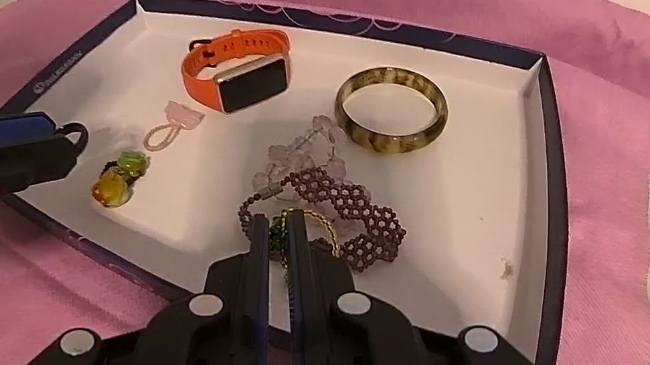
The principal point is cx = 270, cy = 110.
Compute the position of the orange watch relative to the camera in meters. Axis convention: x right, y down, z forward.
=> (-0.016, -0.021, 0.225)
